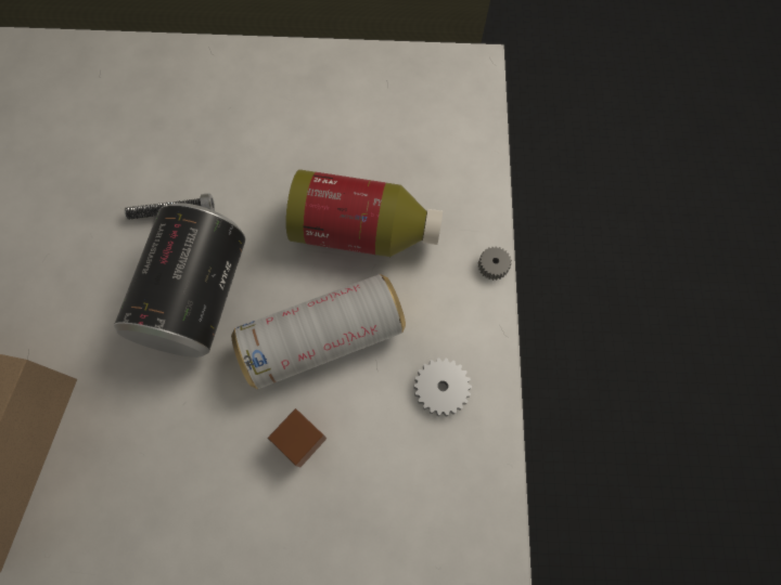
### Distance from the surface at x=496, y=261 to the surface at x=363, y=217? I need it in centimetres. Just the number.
13

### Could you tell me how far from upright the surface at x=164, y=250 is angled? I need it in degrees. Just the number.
79

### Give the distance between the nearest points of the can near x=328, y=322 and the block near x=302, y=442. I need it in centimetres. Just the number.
3

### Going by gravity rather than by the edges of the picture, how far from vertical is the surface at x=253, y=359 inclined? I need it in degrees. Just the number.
68

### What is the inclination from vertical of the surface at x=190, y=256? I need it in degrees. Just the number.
68

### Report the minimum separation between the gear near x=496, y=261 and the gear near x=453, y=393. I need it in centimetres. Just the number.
9

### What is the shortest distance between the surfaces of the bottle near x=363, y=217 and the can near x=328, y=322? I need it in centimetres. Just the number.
2

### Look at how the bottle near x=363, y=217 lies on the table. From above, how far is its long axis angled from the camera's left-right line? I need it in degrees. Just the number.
9

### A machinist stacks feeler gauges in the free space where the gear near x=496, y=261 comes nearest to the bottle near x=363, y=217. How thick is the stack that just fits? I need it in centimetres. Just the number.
4

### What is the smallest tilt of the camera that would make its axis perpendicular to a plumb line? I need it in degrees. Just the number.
70

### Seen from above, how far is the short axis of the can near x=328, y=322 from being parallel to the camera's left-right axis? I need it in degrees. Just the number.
65

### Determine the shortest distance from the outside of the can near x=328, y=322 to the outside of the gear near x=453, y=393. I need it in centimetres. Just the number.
3

